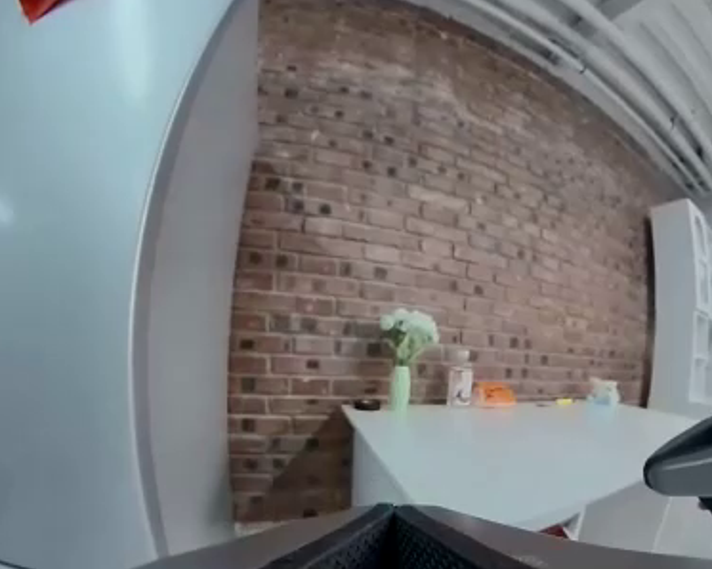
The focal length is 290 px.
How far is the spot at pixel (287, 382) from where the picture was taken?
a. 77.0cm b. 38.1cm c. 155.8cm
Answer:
a
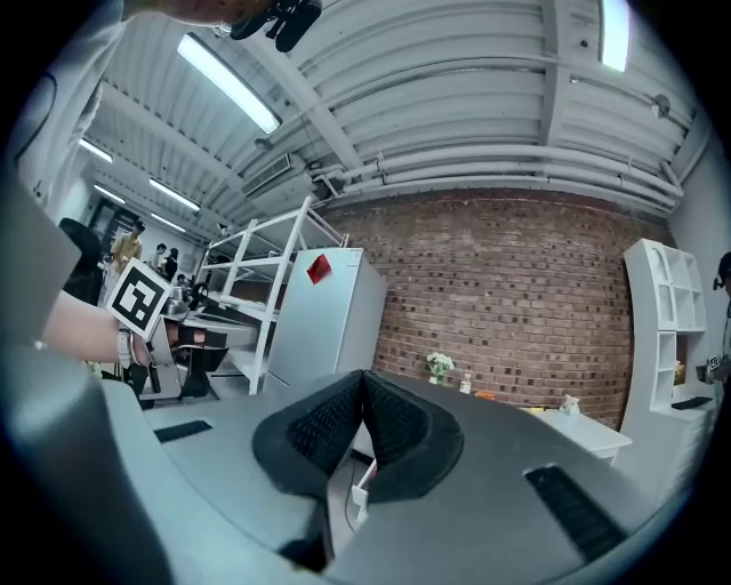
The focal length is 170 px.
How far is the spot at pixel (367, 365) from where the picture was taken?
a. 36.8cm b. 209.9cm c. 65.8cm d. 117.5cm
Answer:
d
